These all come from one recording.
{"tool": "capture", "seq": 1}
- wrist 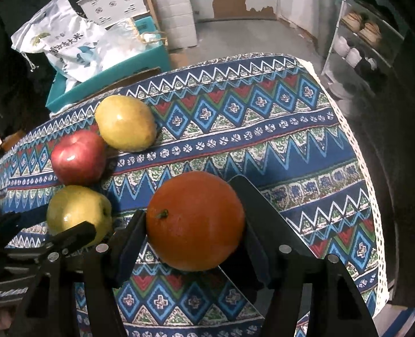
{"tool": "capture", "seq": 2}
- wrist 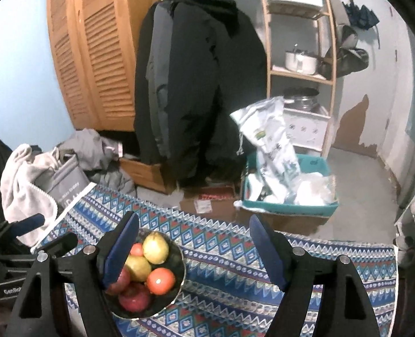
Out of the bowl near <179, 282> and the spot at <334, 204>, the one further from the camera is the spot at <334, 204>.
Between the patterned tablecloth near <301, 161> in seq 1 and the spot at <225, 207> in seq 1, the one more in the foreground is the spot at <225, 207> in seq 1.
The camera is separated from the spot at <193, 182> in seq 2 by 967mm.
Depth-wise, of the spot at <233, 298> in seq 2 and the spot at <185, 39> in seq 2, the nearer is the spot at <233, 298> in seq 2.
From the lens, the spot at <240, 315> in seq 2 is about 271mm away.
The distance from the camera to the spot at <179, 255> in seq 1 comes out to 88mm.
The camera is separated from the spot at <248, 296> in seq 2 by 307mm.
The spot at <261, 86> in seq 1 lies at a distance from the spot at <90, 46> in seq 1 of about 480mm.
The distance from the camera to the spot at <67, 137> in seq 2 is 992mm.
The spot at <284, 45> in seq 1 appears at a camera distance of 893mm.
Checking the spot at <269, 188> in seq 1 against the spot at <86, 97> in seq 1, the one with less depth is the spot at <269, 188> in seq 1.
